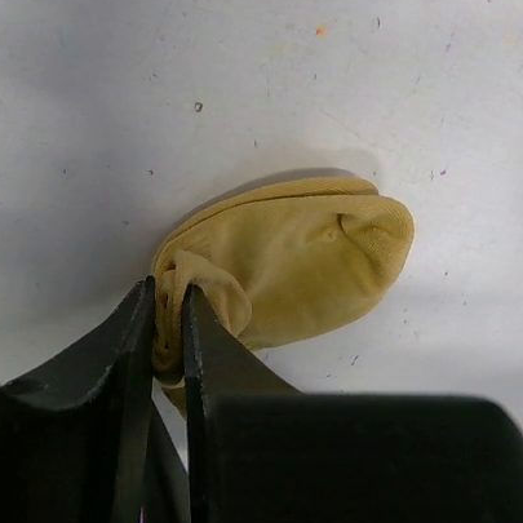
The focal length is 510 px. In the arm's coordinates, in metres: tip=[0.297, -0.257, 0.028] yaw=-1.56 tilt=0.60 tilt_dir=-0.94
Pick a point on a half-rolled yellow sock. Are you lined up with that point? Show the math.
Half-rolled yellow sock: pixel (291, 260)
Spot straight below the gripper: (161, 283)
Gap right in the picture: about 0.047 m
Gap up in the picture: about -0.005 m, ignoring height (the point only appears above the landing spot because of the viewpoint)
Picture right, in the arm's axes = (cos(yaw), sin(yaw)) = (cos(-1.56), sin(-1.56)) = (0.011, -1.000)
Picture up, in the arm's axes = (-sin(yaw), cos(yaw)) = (1.000, 0.011)
Move = gap right * picture right + gap up * picture up = 0.047 * (0.011, -1.000) + (-0.005) * (1.000, 0.011) = (-0.004, -0.047) m
New position = tip + move = (0.297, -0.257) + (-0.004, -0.047) = (0.293, -0.304) m
Distance to move = sqrt((-0.004)^2 + (-0.047)^2) = 0.047 m
Lined up (within 0.02 m)? 0.047 >= 0.02, so no
